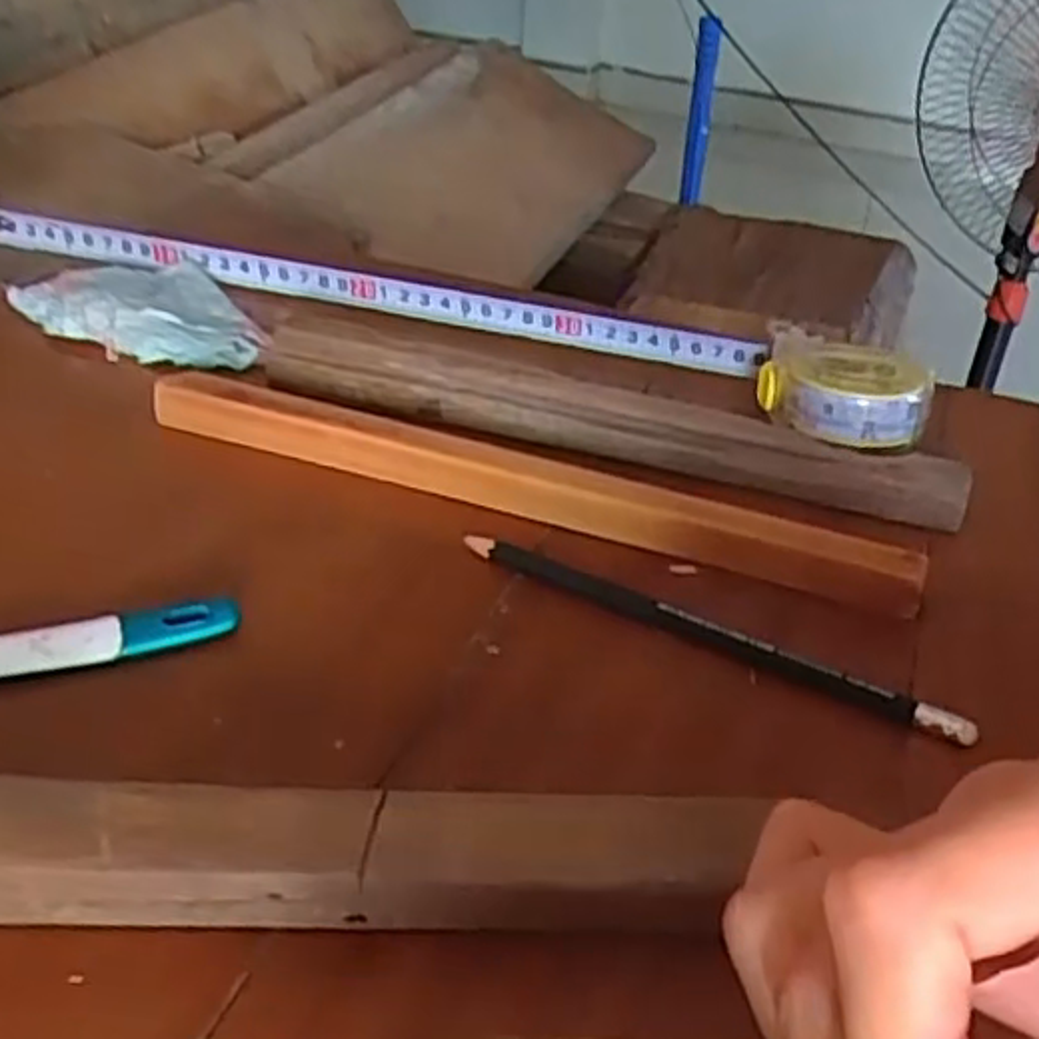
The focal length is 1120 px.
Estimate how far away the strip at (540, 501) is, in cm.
40.7
